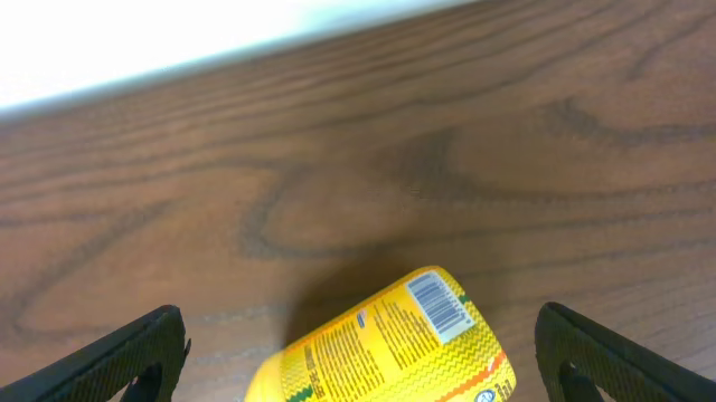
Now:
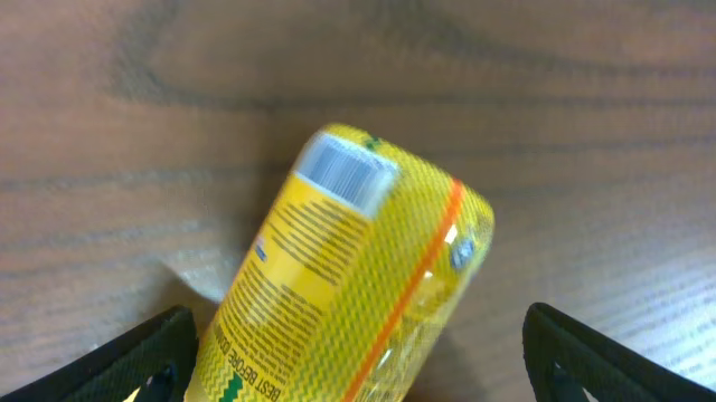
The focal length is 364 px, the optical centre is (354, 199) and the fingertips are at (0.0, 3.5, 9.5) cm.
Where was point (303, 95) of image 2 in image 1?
[365, 242]
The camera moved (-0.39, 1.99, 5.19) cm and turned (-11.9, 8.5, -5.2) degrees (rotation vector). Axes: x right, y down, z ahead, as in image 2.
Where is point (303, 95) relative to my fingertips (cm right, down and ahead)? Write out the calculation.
Same point in image 1: (365, 242)
Lens distortion: small
With the camera's turn undone = (365, 242) rotated by (11.9, -8.5, 5.2) degrees = (310, 164)
Parallax in y = 164 - 95 = 69 px
Pixels from centre = 164 - 199 = -35 px
Depth = (focal length * move down - pixels from centre * move ahead) / parallax = (364 * 1.99 - (-35) * 5.19) / 69 = (724.36 - (-181.65)) / 69 = 906.01 / 69 = 13.1 cm
Right of the camera = (x - centre x) * depth / focal length = (303 - 354) * 13.1 / 364 = -1.8 cm
Down from the camera = (y - centre y) * depth / focal length = (95 - 199) * 13.1 / 364 = -3.7 cm
From the fingertips = (right, down, depth) - fingertips = (-1.8, -3.7, 13.1) - (0.0, 3.5, 9.5) = (-1.8, -7.2, 3.6) cm
Is that point where the fingertips would close? no
